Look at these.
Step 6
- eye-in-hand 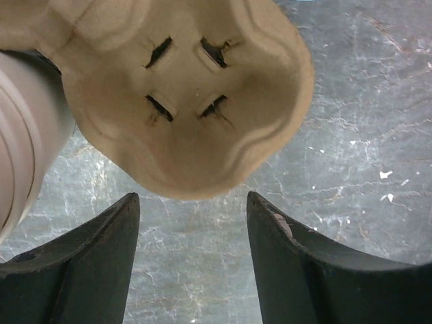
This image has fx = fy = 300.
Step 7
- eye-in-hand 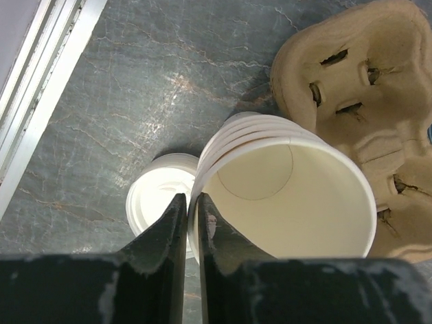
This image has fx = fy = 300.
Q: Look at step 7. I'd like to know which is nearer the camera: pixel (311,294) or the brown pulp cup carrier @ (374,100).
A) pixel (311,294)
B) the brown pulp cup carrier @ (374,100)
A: A)
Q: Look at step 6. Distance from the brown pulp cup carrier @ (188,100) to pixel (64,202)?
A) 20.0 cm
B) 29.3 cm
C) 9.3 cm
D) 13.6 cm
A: D)
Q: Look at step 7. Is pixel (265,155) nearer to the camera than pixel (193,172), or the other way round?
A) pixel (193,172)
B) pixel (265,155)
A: B)
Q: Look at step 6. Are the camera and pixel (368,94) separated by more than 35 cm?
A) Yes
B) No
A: B)
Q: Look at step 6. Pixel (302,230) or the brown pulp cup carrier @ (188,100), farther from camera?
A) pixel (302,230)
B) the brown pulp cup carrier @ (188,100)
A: B)
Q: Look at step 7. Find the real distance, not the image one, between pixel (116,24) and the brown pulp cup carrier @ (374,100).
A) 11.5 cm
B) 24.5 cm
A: B)
